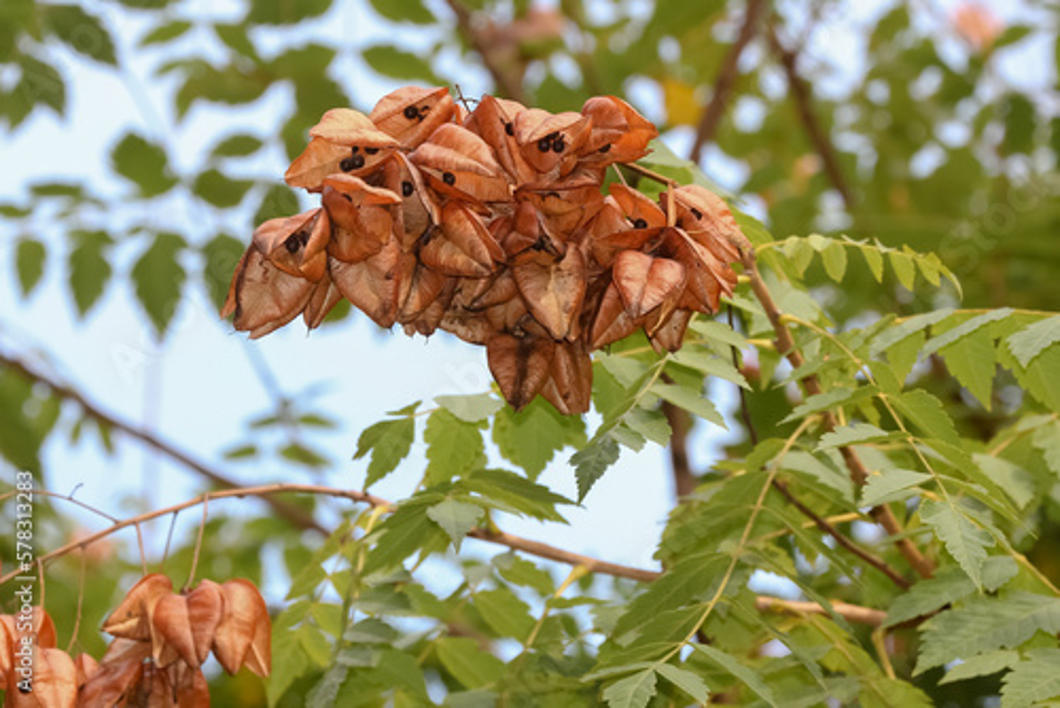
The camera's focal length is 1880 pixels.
Measured from the camera, the farther of the tree branch @ (829, 418) and the dried seed pod @ (461, 166) is the tree branch.
The brown seed pod cluster @ (490, 236) has a depth from the camera of 0.710 m.
To grasp the dried seed pod @ (461, 166), the gripper must open about 0.025 m.
For the tree branch @ (829, 418), the width is 0.006 m.
